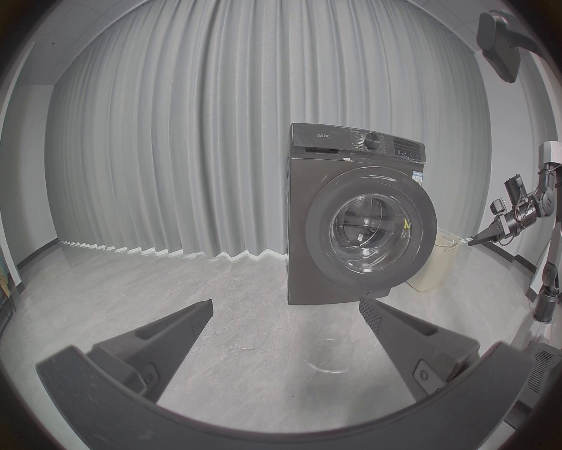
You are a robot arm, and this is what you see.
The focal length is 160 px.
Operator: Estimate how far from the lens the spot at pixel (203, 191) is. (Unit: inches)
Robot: approximately 40.0 inches
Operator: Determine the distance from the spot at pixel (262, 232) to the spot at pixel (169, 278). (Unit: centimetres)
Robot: approximately 76.7 centimetres
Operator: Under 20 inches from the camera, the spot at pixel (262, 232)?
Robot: no
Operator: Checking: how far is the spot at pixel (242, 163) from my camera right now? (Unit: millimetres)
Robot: approximately 986 millimetres
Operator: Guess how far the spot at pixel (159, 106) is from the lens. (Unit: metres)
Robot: approximately 0.778 metres
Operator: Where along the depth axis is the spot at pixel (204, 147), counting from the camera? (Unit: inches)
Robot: approximately 36.8 inches
